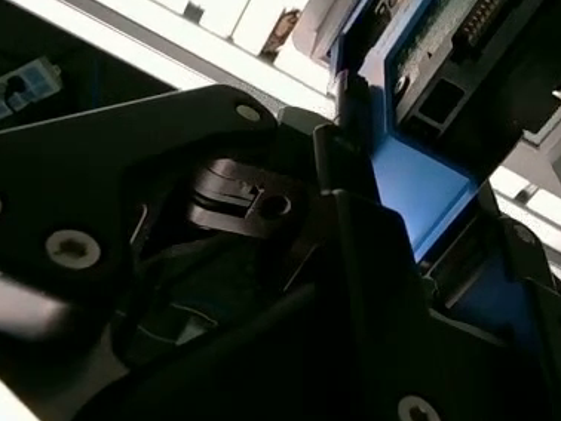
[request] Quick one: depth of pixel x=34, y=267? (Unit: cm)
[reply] The distance between the lens and pixel x=34, y=267 is 6.7 cm.
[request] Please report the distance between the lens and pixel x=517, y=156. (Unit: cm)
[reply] Pixel x=517, y=156 sits 28.8 cm from the camera.
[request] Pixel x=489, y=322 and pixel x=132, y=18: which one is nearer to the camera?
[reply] Comparing pixel x=489, y=322 and pixel x=132, y=18, the smaller distance from the camera belongs to pixel x=489, y=322.
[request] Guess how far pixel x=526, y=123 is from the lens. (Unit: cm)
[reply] From the viewpoint of this photo, pixel x=526, y=123 is 10.9 cm away.
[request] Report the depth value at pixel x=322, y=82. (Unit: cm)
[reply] The distance from the camera to pixel x=322, y=82 is 29.0 cm.
